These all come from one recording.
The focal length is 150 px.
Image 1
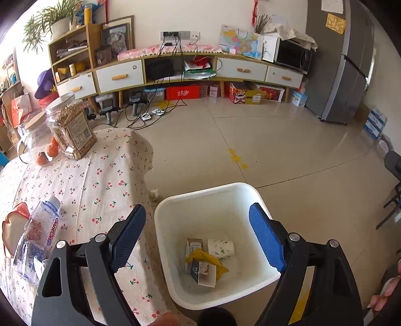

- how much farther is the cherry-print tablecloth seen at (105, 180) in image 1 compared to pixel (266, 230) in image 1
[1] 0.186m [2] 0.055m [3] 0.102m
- [1] 0.186m
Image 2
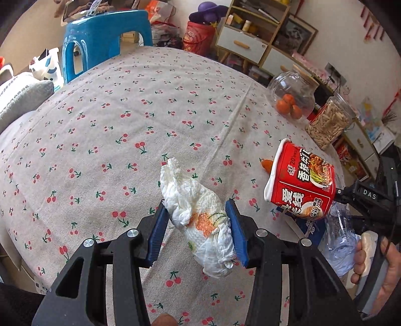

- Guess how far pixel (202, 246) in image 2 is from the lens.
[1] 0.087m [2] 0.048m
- [1] 0.087m
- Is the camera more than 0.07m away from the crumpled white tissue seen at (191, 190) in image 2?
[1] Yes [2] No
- [1] Yes
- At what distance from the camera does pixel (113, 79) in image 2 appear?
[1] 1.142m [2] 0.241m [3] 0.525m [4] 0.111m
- [2] 0.241m
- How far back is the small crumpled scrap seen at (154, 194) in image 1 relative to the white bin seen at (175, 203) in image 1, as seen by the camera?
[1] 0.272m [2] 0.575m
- [1] 0.272m
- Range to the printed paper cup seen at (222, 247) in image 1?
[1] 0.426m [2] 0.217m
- [1] 0.426m
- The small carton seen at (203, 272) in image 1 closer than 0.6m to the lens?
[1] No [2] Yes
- [2] Yes
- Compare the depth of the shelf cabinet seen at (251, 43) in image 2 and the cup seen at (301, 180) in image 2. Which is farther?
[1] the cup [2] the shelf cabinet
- [2] the shelf cabinet
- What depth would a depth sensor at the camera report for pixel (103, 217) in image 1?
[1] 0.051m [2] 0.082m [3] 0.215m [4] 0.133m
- [3] 0.215m
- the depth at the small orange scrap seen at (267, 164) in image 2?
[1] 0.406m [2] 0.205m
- [2] 0.205m
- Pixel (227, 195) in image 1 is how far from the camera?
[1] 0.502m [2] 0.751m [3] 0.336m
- [3] 0.336m
